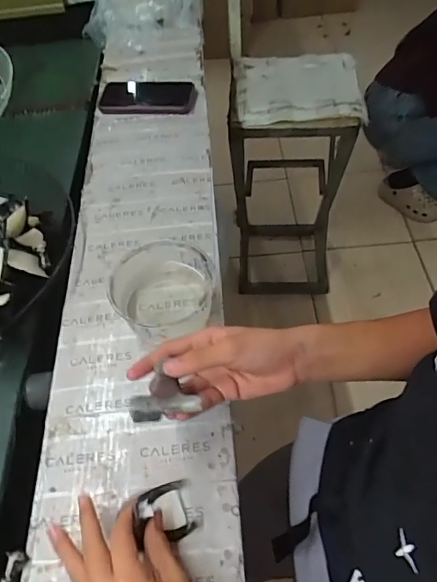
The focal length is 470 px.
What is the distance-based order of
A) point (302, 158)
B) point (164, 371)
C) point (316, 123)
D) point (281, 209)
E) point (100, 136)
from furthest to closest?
point (281, 209), point (302, 158), point (316, 123), point (100, 136), point (164, 371)

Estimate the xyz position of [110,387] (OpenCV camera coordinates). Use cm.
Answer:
(-11.8, 10.5, 51.1)

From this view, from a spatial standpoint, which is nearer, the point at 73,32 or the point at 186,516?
the point at 186,516

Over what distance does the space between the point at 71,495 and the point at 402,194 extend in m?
1.651

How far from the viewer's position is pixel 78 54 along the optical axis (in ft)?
3.747

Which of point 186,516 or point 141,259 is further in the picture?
point 141,259

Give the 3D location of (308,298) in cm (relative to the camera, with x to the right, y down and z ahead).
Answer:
(30.1, 2.4, 156.7)

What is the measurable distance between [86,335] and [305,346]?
261 millimetres

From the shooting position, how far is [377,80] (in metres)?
1.607

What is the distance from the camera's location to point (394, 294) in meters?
1.570

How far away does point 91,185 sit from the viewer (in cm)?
70.3

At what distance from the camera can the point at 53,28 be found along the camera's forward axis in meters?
1.163

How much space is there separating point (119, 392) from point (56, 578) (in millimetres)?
176

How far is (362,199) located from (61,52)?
114.7 centimetres

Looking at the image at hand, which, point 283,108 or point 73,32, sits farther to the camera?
point 73,32

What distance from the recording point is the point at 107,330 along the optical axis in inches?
21.70

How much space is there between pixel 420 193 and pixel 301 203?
0.451 meters

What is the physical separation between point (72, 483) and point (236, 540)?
16.6 cm

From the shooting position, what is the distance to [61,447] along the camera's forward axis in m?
0.477

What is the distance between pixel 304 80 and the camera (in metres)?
1.153

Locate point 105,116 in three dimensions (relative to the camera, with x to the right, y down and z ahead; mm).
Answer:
(-193, -296, 795)

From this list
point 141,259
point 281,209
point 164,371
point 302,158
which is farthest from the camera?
point 281,209

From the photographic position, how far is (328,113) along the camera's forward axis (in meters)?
1.063
